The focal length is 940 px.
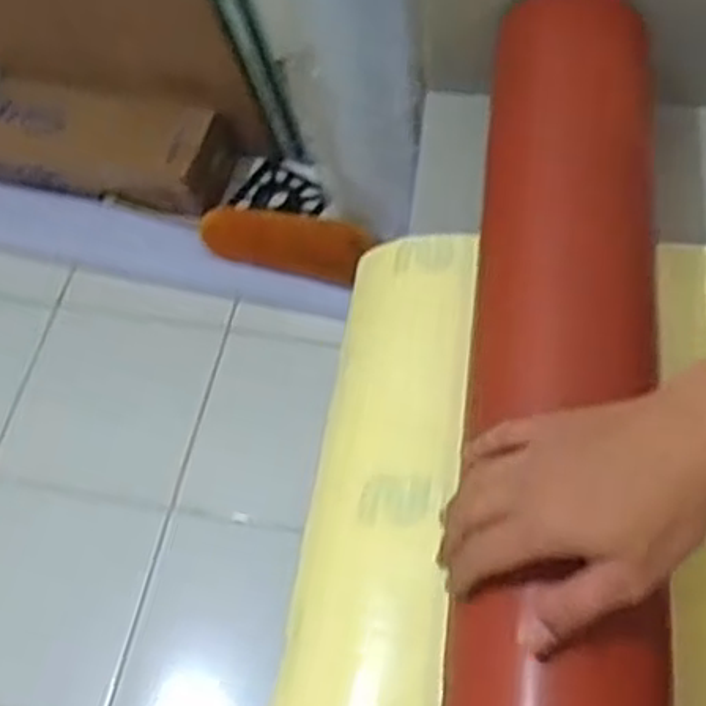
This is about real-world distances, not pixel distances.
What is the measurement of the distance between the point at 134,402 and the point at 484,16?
100.2 cm

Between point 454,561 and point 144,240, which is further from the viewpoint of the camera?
point 144,240

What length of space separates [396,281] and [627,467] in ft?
1.121

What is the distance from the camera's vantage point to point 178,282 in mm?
1605

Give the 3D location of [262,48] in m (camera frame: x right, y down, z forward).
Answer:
(-0.134, -0.457, 1.363)

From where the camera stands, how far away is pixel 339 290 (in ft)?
5.181

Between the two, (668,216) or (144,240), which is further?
(144,240)

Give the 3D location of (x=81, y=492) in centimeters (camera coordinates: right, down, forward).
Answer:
(-41.1, 20.4, 151.1)

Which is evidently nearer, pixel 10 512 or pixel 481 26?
pixel 481 26

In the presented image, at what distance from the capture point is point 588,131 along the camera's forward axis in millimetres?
653

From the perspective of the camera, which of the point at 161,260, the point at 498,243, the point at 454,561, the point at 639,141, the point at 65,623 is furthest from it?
the point at 161,260

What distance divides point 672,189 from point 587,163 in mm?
802

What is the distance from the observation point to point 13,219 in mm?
1752

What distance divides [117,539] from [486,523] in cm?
108.8

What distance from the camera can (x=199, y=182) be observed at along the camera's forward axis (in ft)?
5.735

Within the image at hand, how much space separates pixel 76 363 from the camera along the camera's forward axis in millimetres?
1575

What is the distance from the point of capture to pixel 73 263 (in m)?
1.709

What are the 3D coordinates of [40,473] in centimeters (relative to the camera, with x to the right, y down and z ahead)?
(-47.5, 17.6, 151.7)

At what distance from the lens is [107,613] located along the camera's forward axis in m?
1.436

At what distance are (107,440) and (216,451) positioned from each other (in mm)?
173

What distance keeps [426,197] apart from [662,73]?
0.827 ft

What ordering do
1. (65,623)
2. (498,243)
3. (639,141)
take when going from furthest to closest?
(65,623) → (498,243) → (639,141)

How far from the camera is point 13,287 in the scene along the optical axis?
1.692 m
